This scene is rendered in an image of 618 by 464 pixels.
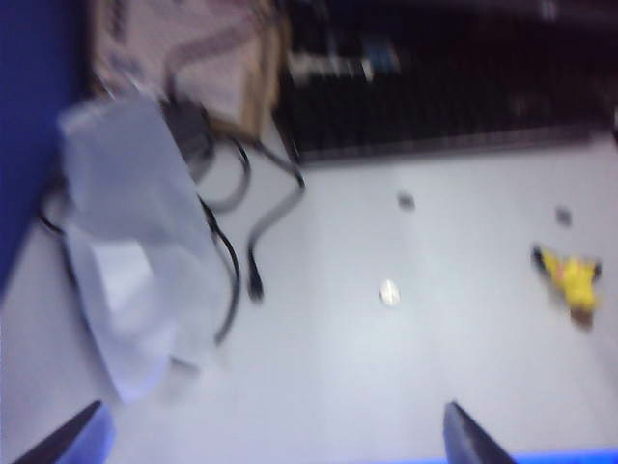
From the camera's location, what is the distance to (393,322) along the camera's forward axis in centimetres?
37.0

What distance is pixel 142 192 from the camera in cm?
36.2

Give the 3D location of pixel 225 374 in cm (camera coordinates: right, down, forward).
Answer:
(-6.7, 10.3, 32.1)

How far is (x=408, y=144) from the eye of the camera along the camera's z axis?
0.507 metres

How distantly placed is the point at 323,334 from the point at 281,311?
39 millimetres

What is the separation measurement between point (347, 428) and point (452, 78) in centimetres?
46.1

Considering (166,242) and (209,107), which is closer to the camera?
(166,242)

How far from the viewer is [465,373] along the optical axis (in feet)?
1.141

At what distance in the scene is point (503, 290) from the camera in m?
0.410

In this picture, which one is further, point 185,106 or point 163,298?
point 185,106

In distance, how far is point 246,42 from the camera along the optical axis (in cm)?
45.1

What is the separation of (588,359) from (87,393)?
0.393 meters

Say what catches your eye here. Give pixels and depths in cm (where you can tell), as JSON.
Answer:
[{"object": "crumpled white plastic bag", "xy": [135, 243], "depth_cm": 35.7}, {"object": "black cables", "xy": [255, 284]}]

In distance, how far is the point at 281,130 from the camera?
524 millimetres

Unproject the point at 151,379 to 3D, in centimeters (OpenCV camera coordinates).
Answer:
(-10.6, 9.3, 28.0)

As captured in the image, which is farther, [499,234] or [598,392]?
[499,234]

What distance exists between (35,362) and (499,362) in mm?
350

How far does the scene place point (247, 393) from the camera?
31.4 cm
